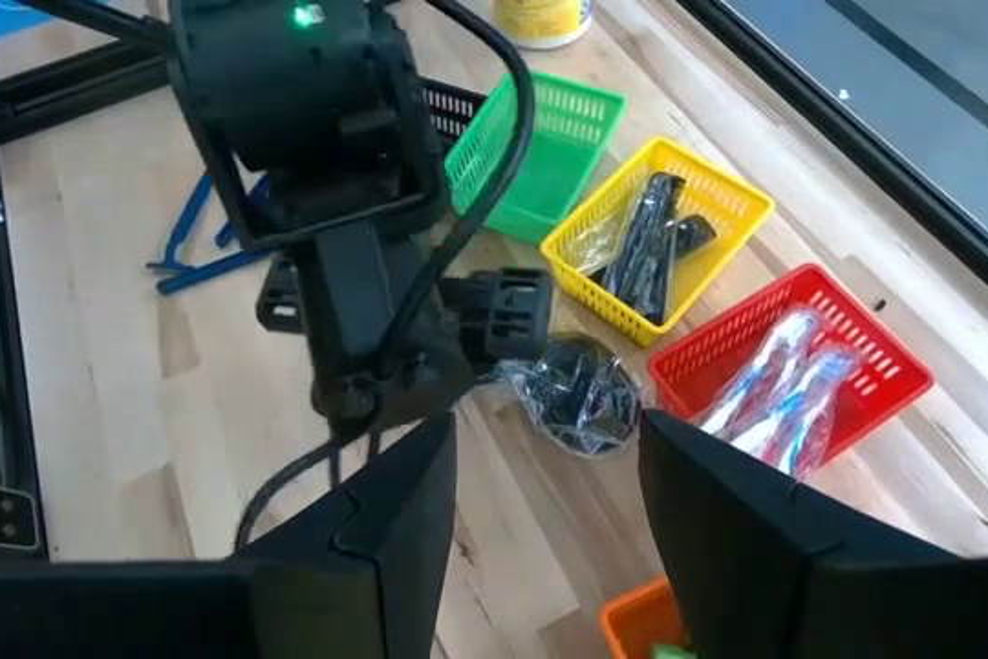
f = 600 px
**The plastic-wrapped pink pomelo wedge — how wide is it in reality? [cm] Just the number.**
can't see any plastic-wrapped pink pomelo wedge

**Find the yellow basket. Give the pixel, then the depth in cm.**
column 663, row 231, 47.7 cm

